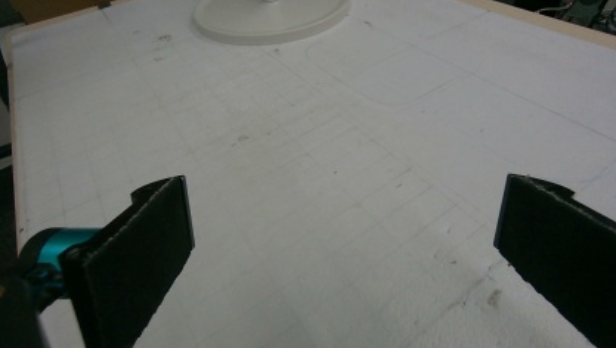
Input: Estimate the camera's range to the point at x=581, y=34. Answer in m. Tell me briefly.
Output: Looks like 0.326m.
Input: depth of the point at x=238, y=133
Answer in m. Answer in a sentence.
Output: The depth is 0.266m.
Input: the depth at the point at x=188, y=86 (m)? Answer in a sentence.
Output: The camera is 0.323m from the point at x=188, y=86.
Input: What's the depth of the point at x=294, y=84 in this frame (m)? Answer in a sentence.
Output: The depth is 0.308m.
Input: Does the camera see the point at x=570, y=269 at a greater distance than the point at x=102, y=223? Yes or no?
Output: no
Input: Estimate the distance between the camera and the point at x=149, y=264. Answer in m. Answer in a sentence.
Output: That's 0.073m.
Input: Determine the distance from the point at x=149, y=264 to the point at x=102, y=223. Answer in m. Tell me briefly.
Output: Straight line: 0.176m.
